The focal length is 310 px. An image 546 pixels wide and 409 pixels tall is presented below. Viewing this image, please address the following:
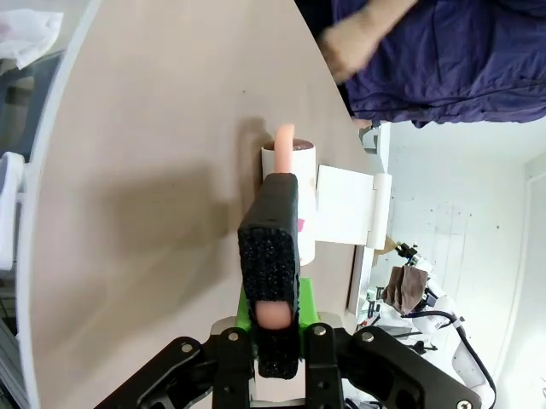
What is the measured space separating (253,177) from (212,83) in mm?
88

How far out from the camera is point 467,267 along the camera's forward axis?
130.61 inches

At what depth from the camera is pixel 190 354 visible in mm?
92

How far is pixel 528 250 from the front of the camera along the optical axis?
112.46 inches

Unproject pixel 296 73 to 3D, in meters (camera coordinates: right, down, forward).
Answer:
(0.018, -0.156, 0.300)

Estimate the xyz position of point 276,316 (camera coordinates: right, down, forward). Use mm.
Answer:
(-1, 35, 107)

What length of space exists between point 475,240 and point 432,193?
82.1 cm

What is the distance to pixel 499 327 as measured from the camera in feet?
10.08

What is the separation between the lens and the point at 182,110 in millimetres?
159

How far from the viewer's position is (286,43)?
0.27 m

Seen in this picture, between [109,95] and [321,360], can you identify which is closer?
[321,360]

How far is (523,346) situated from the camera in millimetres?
2499

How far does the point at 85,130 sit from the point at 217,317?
0.526 ft

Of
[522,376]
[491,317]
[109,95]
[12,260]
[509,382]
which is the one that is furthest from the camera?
[491,317]

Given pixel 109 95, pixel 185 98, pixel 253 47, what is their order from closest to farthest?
pixel 109 95
pixel 185 98
pixel 253 47

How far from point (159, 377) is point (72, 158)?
0.09 m

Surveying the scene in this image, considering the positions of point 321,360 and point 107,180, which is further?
point 107,180

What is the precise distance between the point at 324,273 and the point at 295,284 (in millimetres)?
422

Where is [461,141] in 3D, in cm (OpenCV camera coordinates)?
(232.3, -101.3, 335.7)

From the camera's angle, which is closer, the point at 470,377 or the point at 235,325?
the point at 235,325

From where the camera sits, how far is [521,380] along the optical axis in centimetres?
226.4

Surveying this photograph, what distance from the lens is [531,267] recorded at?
2.71m

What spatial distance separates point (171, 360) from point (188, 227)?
0.10m
